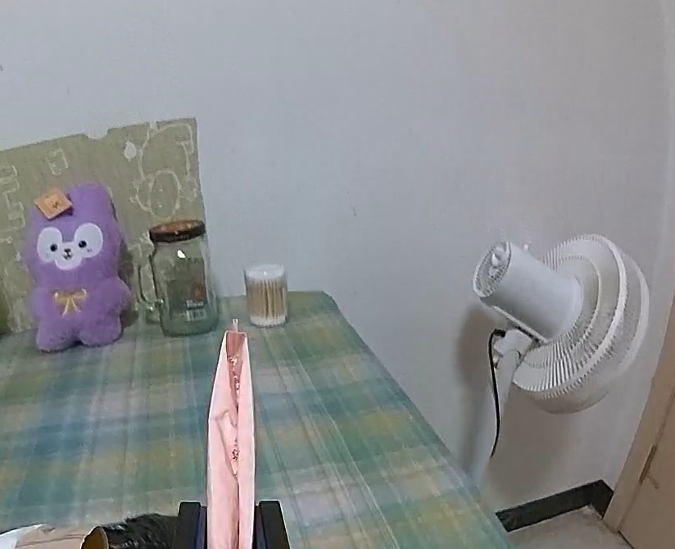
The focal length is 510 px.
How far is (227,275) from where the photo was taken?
75.8 centimetres

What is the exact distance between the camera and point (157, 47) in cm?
63.5

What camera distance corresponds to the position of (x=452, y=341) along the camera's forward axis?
92.1 cm

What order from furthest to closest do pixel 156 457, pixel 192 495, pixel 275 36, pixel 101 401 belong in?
pixel 275 36, pixel 101 401, pixel 156 457, pixel 192 495

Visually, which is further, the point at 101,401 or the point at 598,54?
the point at 598,54

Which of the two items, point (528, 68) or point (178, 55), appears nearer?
point (178, 55)

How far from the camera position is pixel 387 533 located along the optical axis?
320 mm

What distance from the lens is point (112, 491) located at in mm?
346

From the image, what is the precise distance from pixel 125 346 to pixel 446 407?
2.068ft

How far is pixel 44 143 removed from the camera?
0.619 metres

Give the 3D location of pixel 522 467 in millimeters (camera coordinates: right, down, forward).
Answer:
(473, 438, 1123)

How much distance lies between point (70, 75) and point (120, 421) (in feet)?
1.608

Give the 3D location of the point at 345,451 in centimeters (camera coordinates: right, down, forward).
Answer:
(0.9, 14.8, 41.1)

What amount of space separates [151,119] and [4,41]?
0.255m

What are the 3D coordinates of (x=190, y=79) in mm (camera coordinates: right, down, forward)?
(-190, -285, 663)

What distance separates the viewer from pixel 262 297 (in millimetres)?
655

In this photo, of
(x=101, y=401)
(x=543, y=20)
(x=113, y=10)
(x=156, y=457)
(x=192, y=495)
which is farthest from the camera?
(x=543, y=20)

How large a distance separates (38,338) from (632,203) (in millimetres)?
1149

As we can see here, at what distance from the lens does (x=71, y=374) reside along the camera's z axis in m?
0.534

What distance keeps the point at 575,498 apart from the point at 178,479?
1.284 meters

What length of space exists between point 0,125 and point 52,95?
0.285 feet

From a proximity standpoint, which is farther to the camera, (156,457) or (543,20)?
(543,20)

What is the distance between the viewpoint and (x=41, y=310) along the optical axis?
584mm
